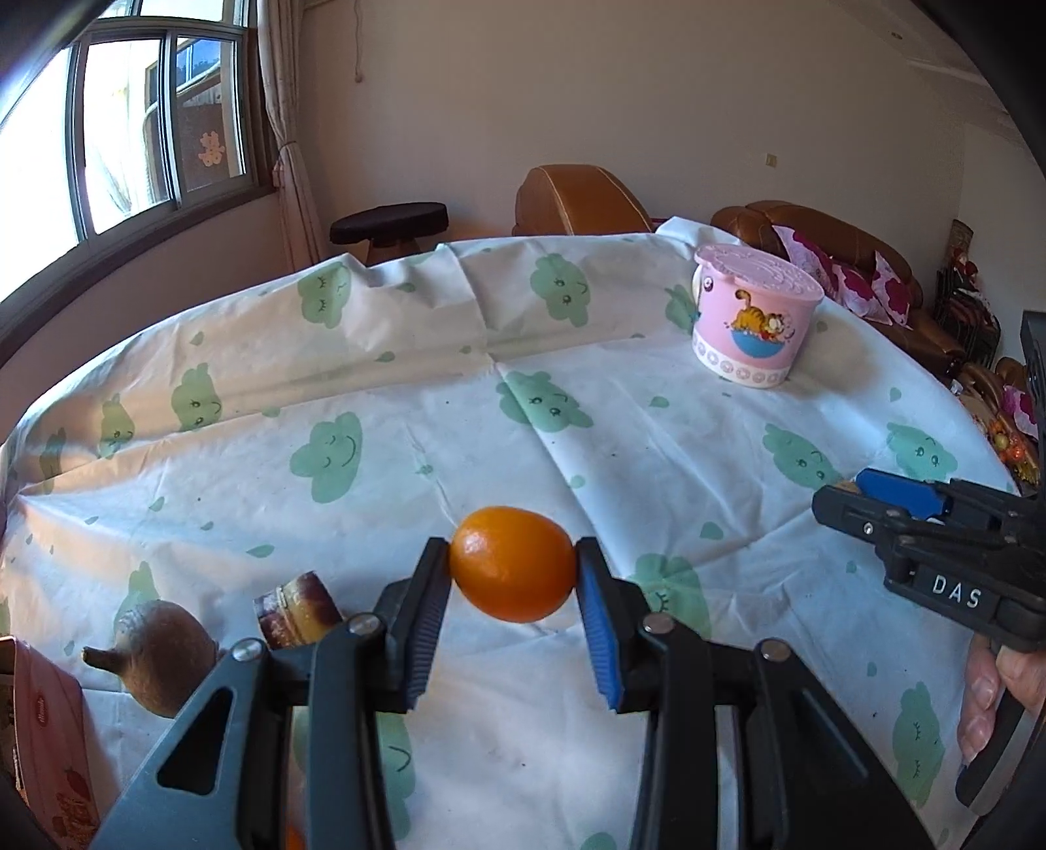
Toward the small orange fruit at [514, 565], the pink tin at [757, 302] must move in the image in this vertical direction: down.
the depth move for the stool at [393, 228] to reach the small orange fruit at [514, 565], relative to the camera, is closer
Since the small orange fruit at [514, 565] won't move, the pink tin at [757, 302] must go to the left in the image to meet it.
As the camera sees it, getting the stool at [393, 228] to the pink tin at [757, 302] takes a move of 0.702 m to the right, 0.915 m down and 1.379 m back.
